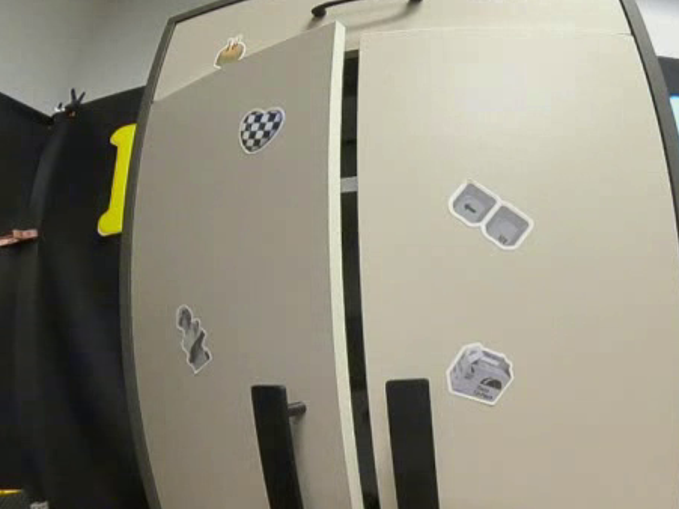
When point (389, 416) and point (92, 95) are compared by camera distance, the farther is point (92, 95).
Relative to the camera, point (57, 184) sits at a depth of 1121 millimeters.
The camera depth at the tall beige shoe cabinet at (530, 497) is 300 millimeters.
Between point (148, 119) and point (639, 222), the more distant from the lens is point (148, 119).
Point (408, 368) has a depth from the camera of 341 millimeters.
